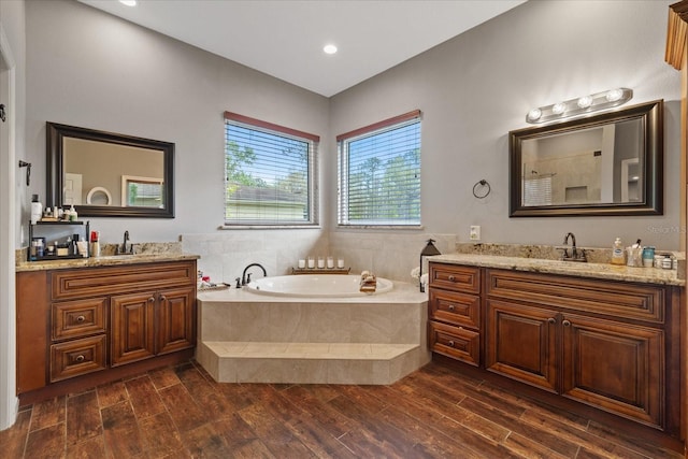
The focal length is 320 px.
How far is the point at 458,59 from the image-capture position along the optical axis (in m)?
3.03

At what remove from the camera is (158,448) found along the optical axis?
1604 mm

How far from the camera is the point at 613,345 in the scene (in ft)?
5.75

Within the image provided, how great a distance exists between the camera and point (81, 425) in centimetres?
179

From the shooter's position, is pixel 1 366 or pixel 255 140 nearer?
pixel 1 366

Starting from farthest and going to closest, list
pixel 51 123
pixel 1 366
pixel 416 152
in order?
pixel 416 152 > pixel 51 123 > pixel 1 366

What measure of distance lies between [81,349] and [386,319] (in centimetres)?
210

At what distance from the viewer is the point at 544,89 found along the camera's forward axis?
2510 mm

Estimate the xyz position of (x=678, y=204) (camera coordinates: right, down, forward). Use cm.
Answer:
(201, -15, 195)

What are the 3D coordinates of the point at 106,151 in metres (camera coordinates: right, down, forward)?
(-1.95, -0.65, 2.67)

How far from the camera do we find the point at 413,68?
337 cm

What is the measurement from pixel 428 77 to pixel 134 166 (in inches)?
113

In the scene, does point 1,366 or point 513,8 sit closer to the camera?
point 1,366

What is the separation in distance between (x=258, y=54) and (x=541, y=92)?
8.52ft

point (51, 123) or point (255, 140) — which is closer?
point (51, 123)

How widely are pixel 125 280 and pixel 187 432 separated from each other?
1195mm

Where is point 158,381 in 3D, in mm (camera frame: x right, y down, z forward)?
(-1319, 1078, 2309)

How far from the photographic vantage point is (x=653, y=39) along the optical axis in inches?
81.0

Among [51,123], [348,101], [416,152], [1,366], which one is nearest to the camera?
[1,366]

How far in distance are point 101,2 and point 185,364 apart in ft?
9.60

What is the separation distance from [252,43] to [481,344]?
3262mm

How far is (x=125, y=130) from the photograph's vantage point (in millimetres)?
2752

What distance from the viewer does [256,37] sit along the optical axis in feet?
9.77
